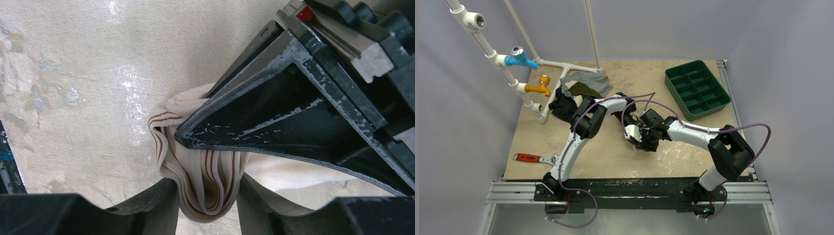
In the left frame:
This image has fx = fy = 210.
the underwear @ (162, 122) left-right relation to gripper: left
